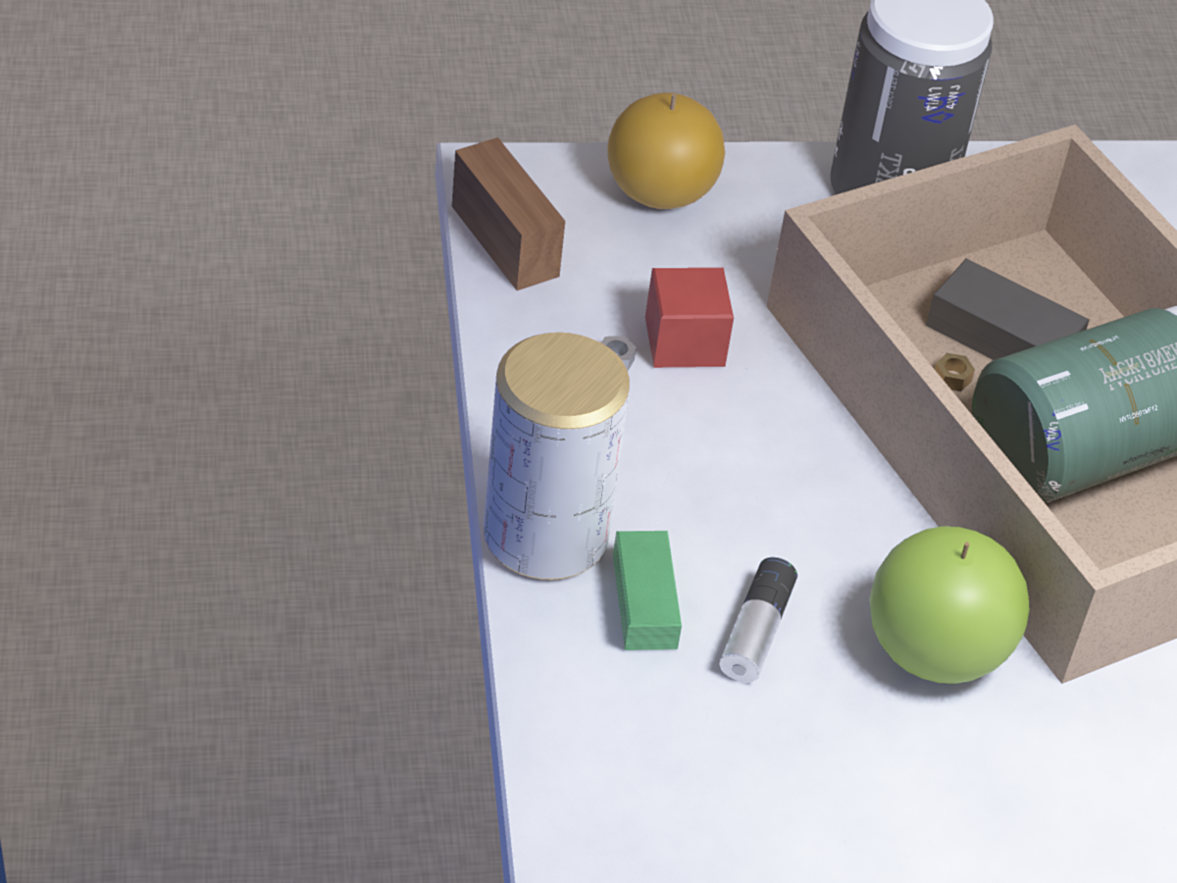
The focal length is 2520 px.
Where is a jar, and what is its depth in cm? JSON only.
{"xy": [911, 88], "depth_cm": 143.8}
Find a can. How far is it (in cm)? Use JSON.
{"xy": [554, 454], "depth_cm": 123.3}
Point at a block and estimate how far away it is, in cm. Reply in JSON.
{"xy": [646, 591], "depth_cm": 127.9}
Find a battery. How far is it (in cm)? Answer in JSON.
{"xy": [758, 620], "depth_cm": 127.3}
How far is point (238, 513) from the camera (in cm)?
239.5
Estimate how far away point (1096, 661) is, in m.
1.289
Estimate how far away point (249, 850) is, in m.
2.139
